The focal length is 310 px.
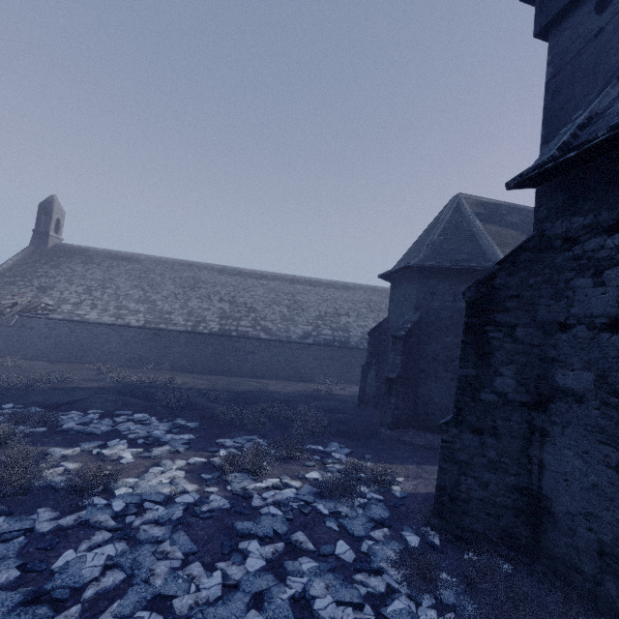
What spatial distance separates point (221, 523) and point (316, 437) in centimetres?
571

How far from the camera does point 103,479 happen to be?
264 inches

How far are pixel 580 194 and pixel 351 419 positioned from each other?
11604mm

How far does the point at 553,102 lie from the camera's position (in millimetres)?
9039

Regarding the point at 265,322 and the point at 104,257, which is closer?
the point at 265,322

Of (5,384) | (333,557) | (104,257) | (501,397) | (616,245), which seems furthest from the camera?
(104,257)

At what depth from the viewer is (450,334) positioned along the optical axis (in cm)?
1335

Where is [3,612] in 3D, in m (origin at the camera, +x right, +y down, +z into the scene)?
(-3.71, 3.68, 3.75)

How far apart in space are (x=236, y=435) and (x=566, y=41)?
15.7 m

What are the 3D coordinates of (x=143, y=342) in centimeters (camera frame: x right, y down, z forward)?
(-1177, 237, 2195)

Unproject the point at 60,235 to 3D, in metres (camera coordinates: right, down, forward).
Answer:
(-22.27, -6.62, 27.67)

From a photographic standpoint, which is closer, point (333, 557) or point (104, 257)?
point (333, 557)

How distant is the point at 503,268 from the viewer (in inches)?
240

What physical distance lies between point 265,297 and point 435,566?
23608mm

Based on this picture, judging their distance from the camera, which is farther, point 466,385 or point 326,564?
point 466,385

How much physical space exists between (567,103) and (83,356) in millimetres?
27445

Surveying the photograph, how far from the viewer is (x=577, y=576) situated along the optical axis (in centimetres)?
471

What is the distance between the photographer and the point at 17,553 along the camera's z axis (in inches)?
184

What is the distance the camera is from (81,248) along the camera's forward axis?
27.1 metres

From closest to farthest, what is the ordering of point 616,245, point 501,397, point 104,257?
point 616,245 < point 501,397 < point 104,257

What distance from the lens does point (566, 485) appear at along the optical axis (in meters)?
5.04

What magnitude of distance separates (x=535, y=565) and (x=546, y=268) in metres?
5.23

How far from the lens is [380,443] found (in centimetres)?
1136
